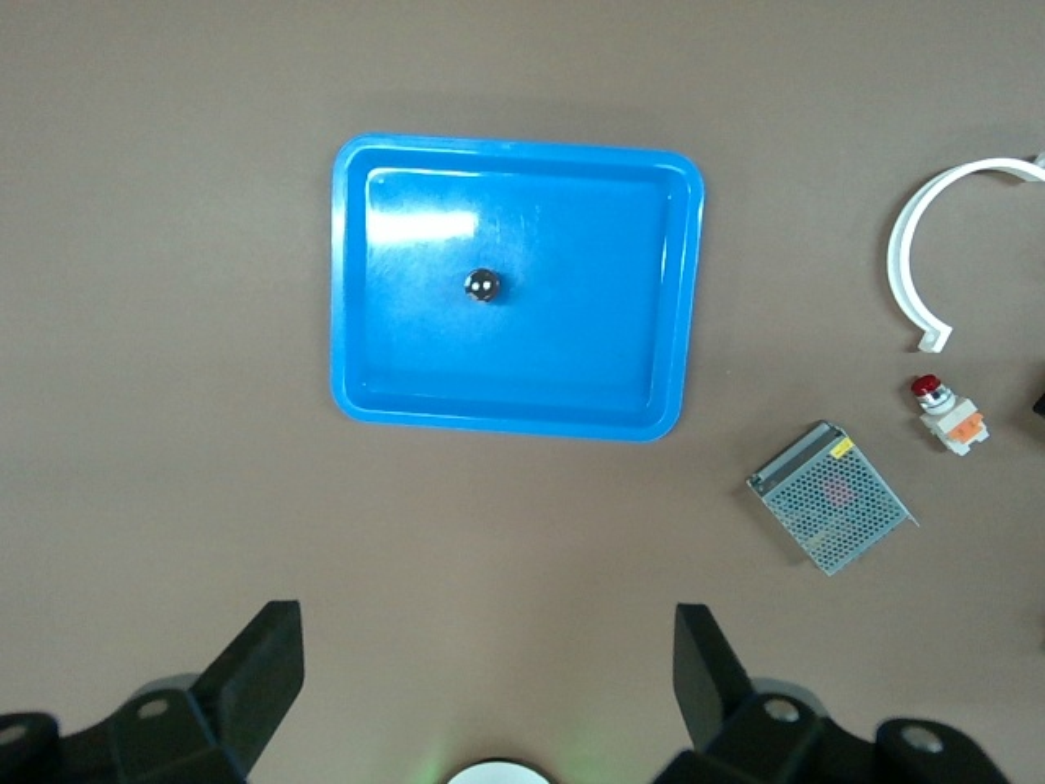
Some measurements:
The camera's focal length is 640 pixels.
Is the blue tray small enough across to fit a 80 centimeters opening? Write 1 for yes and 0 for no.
1
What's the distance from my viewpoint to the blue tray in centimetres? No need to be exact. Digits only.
62
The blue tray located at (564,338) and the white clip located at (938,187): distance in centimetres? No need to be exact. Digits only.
36
